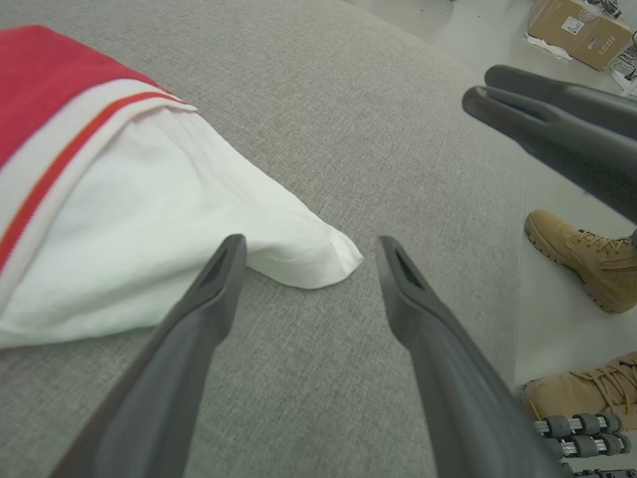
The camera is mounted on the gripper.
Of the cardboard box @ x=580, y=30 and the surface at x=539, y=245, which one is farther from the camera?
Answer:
The cardboard box @ x=580, y=30, by depth.
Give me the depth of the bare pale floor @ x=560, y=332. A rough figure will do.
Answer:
Maybe 672 mm.
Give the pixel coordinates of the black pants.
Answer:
This photo doesn't show any black pants.
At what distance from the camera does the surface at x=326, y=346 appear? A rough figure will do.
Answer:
130 mm, roughly.
